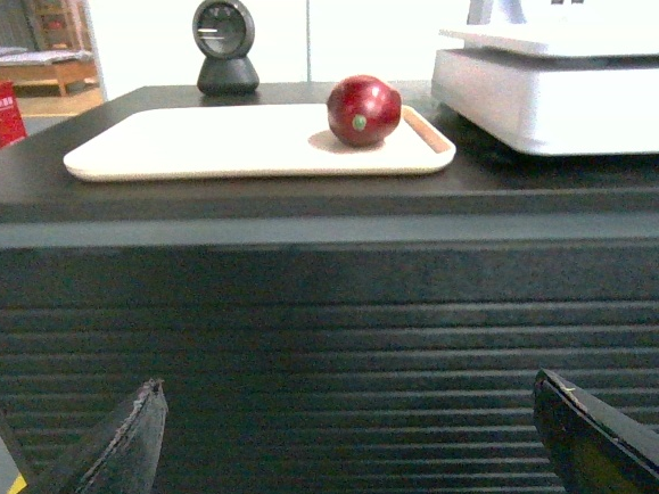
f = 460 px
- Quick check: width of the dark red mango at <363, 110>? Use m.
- 0.060 m
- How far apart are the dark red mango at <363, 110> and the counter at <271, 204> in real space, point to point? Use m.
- 0.120 m
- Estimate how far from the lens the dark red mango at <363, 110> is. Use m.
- 0.366 m
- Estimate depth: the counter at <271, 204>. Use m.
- 0.315 m
